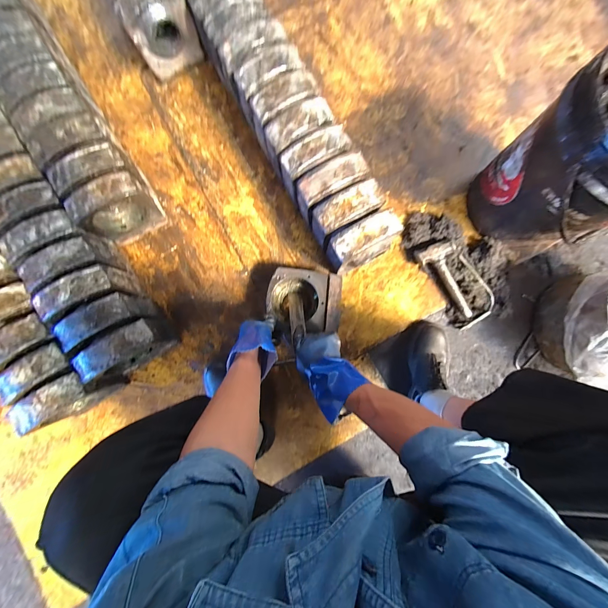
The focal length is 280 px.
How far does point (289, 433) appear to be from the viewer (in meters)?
0.767

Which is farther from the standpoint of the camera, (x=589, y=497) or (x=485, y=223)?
(x=485, y=223)

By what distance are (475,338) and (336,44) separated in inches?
38.04

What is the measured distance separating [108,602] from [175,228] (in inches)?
30.17

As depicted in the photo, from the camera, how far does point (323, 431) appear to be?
30.25 inches

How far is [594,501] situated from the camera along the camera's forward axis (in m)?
0.323

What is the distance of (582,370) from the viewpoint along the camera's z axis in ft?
2.100

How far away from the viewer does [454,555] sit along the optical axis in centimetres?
23.9

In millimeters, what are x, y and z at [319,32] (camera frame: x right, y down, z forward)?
(47, -824, 845)

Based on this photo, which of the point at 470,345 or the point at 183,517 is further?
the point at 470,345

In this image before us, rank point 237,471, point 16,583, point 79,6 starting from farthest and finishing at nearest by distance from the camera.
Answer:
point 79,6 > point 16,583 > point 237,471

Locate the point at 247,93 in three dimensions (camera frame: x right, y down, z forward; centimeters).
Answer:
(-13.2, -49.6, 65.4)

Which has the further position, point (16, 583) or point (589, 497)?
point (16, 583)

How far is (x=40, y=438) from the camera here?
704 millimetres

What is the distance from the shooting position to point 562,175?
51.6 cm

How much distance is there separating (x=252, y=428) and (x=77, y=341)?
452 mm

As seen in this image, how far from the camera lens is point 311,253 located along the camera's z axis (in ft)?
2.639

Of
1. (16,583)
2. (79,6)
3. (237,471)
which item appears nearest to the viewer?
(237,471)

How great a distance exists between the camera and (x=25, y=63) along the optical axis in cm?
60.5

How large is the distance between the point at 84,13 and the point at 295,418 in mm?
1332

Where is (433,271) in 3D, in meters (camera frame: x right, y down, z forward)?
(0.363, -0.091, 0.782)

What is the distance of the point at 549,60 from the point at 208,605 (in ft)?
4.604

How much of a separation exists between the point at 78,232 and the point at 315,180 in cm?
54.3
